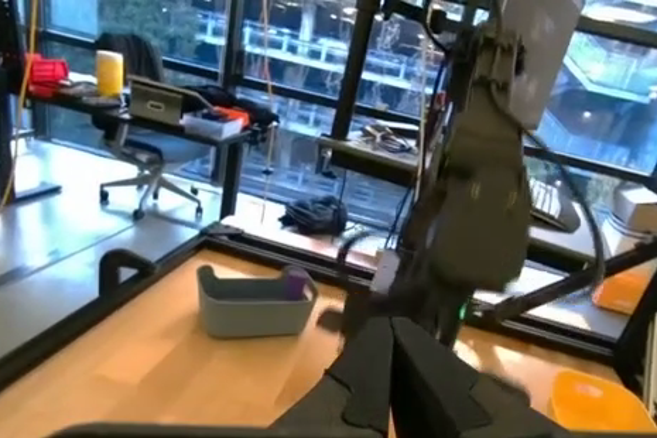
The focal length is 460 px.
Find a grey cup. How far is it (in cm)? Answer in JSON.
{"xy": [253, 305], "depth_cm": 57.0}
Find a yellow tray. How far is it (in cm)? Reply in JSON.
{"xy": [584, 399], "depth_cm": 57.3}
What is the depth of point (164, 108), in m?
1.942
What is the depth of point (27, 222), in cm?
252.2
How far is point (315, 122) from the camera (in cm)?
343.9
